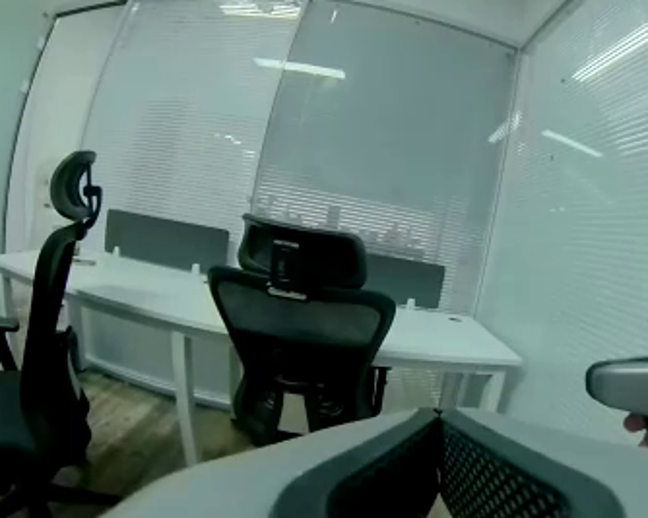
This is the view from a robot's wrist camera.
The spot at (x=645, y=346) has a depth from the camera of 0.38 m.
The spot at (x=266, y=198) has a depth from the camera of 1.57 m.
The spot at (x=224, y=375) has a depth from the camera of 1.70 m.
The spot at (x=198, y=171) has a depth from the camera of 1.61 m.
